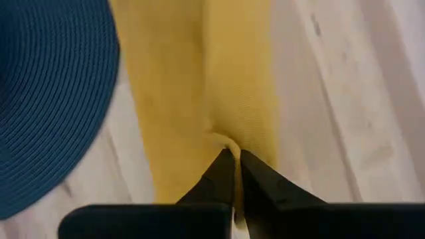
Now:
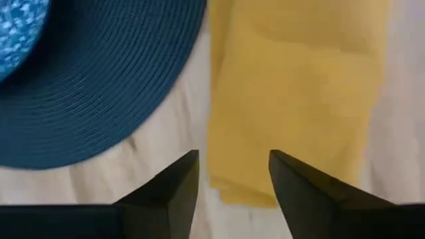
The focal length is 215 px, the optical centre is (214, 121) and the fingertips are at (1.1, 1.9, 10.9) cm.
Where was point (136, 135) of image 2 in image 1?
[70, 181]
